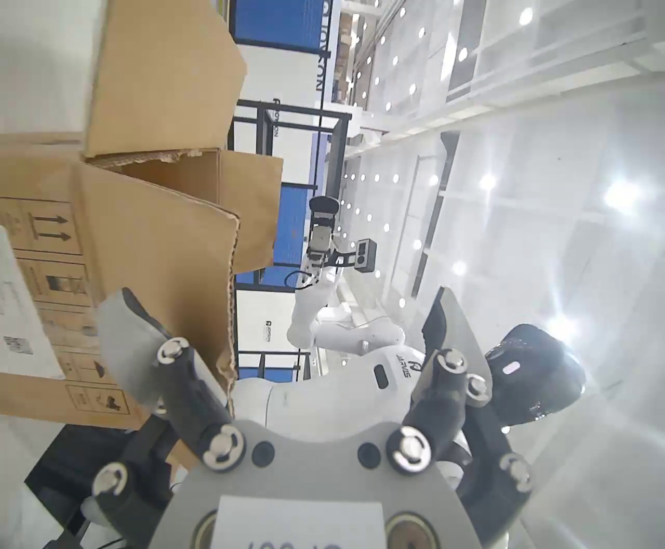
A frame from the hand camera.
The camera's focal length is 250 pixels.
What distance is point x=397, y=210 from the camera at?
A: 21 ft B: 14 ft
A
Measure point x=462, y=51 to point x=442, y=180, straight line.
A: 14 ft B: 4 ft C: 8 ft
C
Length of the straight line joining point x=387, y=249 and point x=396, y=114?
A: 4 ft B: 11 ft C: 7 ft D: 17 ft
B
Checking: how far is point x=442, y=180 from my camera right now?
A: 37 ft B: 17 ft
B
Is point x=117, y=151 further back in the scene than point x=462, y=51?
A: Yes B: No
B
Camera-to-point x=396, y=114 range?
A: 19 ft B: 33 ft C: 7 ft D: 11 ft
A
